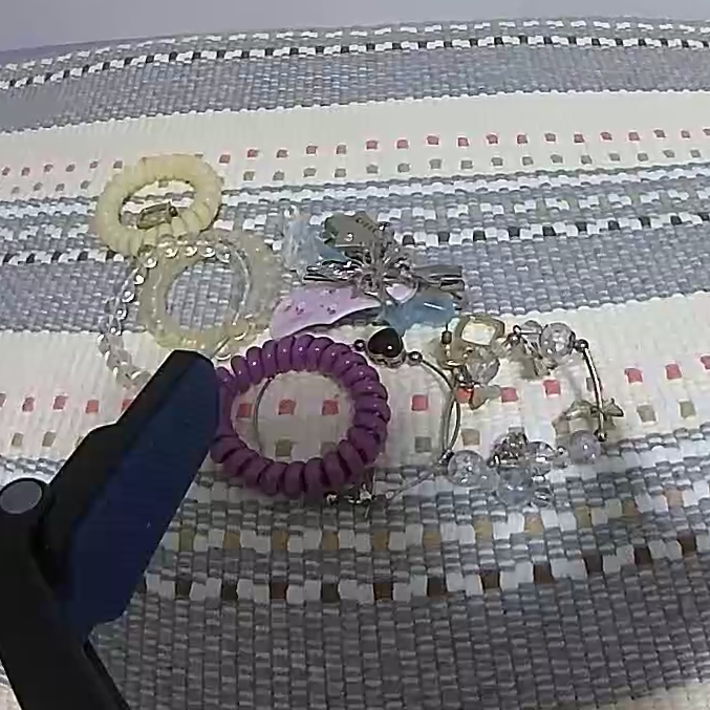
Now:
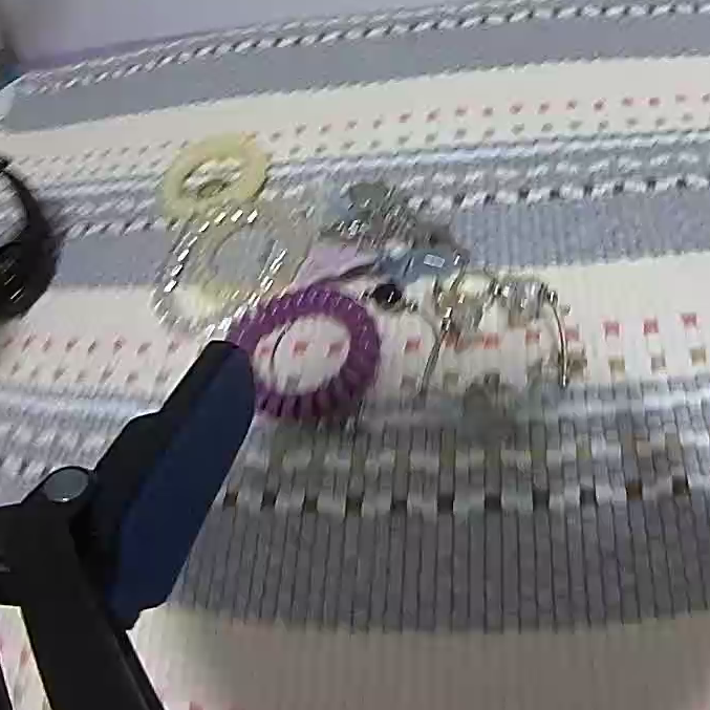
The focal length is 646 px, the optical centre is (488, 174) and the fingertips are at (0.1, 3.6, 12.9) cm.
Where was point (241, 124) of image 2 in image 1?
[184, 143]
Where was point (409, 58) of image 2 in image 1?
[371, 79]
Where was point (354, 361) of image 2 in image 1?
[364, 423]
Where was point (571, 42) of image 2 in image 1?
[543, 71]
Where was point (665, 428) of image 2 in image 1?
[705, 475]
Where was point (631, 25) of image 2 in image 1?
[602, 56]
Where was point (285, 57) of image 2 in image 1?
[232, 70]
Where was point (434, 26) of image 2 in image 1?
[395, 47]
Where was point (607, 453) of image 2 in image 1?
[654, 508]
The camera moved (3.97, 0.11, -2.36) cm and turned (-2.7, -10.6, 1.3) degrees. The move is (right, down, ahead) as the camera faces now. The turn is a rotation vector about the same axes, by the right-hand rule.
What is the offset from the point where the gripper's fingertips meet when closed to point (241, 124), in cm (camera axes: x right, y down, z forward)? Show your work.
Same point in image 1: (184, 143)
Lens distortion: too large to triangulate
Depth by eye ≈ 30.7 cm
Right of the camera ≈ -12.4 cm
Down from the camera ≈ -2.5 cm
Offset = (right, down, depth) - fingertips = (-12.4, -2.5, 30.7) - (0.1, 3.6, 12.9) = (-12.5, -6.1, 17.8) cm
Between the fingers? no
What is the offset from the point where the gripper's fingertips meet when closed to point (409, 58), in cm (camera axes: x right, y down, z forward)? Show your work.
Same point in image 1: (371, 79)
Lens distortion: small
Corrected for the turn = (371, 79) rotated by (2.7, 10.6, -1.3) degrees = (489, 51)
Parallax in x = 489 - 409 = 80 px
Pixels from centre = 489 - 488 = 1 px
Depth = (focal length · move right - pixels from centre · move ahead) / parallax = (646 · 3.97 - 1 · (-2.36)) / 80 = (2564.62 - (-2.36)) / 80 = 2566.98 / 80 = 32.1 cm
Right of the camera = (x - centre x) · depth / focal length = (409 - 488) · 32.1 / 646 = -3.9 cm
Down from the camera = (y - centre y) · depth / focal length = (58 - 174) · 32.1 / 646 = -5.8 cm
Offset = (right, down, depth) - fingertips = (-3.9, -5.8, 32.1) - (0.1, 3.6, 12.9) = (-4.0, -9.4, 19.2) cm
Between the fingers? no
